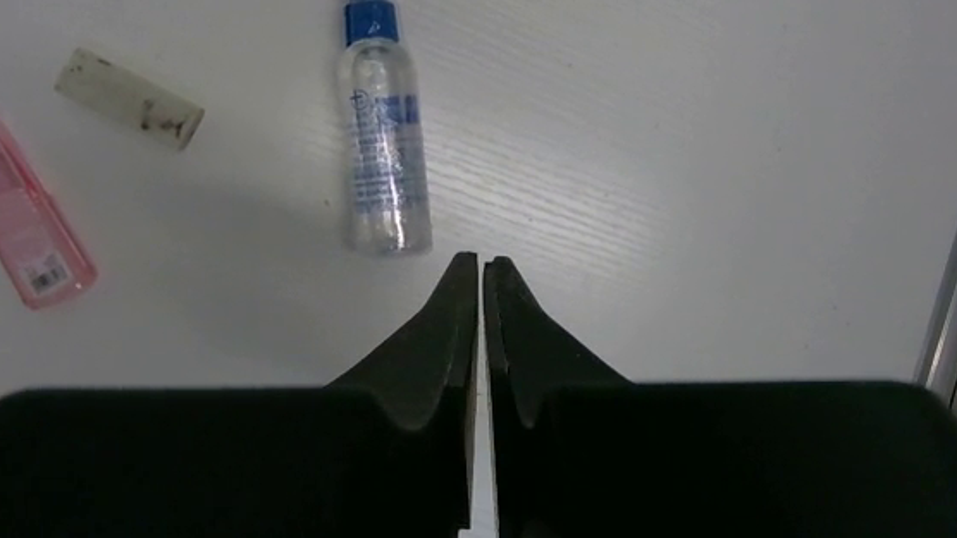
To slide the bottle at (389, 208) away from the paler eraser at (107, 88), which way should I push it, left or right, from the camera's view?
1) right 2) left
1

If this photo were printed mirror-reversed across a two-page spread, which page would the paler eraser be on, right or left?
1) left 2) right
2

Plotting raw top-origin pixel (x, y) centers on a standard y-up chart, which point sits nearer the chart's bottom, the paler eraser or the bottle at (389, 208)?
1) the bottle 2) the paler eraser
2

Taking the top-left corner as the origin, which would have the minimum y pixel coordinate, the bottle at (389, 208) or the paler eraser?
1) the bottle 2) the paler eraser
2

